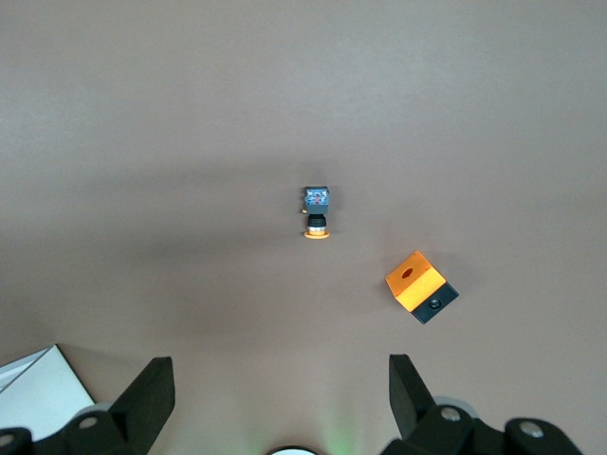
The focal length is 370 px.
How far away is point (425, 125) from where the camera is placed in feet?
1.78

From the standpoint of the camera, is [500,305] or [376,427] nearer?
[500,305]

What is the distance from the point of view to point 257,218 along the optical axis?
585 mm

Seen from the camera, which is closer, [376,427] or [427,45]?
[427,45]

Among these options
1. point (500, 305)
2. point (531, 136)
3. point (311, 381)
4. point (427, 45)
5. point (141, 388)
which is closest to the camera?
point (141, 388)

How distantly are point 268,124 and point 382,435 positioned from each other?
0.62 metres

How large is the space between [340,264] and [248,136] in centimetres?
25.1

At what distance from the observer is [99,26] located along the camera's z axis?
1.659 feet

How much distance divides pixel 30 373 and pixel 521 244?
807 millimetres

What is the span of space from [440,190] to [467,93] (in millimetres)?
145

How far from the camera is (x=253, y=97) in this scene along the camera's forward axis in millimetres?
533

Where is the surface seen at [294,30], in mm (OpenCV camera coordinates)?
(-16, -276, 508)

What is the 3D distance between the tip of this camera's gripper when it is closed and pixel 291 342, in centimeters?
50.5

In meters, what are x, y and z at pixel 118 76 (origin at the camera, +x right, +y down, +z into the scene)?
(-0.271, -0.220, 0.525)

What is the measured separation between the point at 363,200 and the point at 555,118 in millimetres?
307

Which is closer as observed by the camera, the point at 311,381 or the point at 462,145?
the point at 462,145

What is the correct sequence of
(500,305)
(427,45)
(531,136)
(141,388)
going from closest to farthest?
(141,388) < (427,45) < (531,136) < (500,305)

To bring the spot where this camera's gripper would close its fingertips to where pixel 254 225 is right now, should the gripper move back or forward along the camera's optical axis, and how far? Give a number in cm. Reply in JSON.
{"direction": "forward", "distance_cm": 42.4}

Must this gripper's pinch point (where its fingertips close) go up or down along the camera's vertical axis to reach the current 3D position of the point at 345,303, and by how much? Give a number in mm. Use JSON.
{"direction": "down", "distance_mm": 68}

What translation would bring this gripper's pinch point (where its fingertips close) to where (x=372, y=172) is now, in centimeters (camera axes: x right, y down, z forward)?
(11.3, -14.6, 40.1)

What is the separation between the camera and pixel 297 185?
1.871 feet

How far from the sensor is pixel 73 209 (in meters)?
0.58

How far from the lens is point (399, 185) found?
1.870ft

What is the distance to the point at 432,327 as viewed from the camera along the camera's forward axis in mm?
640

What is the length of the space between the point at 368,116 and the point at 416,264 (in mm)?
238

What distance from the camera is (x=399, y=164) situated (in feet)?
1.84

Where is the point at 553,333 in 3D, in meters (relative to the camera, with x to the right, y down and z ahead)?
(0.438, 0.185, 0.644)
